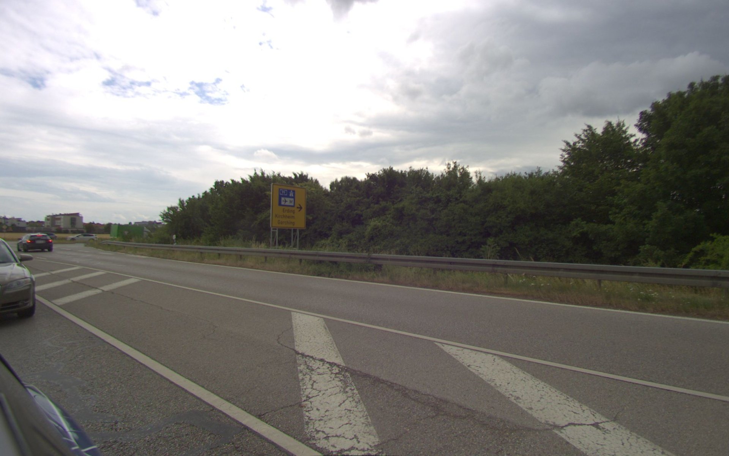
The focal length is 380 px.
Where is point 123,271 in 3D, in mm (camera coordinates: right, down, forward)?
(-9298, 1727, 14957)

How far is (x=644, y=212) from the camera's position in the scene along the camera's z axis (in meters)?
17.0

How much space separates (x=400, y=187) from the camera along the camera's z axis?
28281 mm

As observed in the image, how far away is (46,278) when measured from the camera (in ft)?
42.4

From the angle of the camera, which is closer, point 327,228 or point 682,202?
point 682,202

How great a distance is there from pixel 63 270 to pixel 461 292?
16208 mm

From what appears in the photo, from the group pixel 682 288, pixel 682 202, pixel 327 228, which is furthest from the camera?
pixel 327 228

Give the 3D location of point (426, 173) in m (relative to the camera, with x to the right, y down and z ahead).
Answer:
(4.89, -3.75, 27.36)

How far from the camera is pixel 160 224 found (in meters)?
39.4

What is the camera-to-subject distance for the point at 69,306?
25.0 ft

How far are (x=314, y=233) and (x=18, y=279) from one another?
2220 cm

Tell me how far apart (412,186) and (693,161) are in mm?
15535

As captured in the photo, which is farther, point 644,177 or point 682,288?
point 644,177

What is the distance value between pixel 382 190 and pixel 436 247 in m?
7.97

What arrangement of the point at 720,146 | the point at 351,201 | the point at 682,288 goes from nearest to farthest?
1. the point at 682,288
2. the point at 720,146
3. the point at 351,201

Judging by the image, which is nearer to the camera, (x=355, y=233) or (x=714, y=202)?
(x=714, y=202)

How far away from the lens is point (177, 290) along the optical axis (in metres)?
9.68

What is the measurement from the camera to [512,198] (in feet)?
62.9

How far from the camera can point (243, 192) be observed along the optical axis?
3112cm

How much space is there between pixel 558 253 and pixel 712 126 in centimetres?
727

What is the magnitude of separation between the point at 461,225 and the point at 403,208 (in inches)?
184

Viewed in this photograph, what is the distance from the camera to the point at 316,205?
29.8 m

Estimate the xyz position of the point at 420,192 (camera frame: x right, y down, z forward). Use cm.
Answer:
(397, -217, 2445)
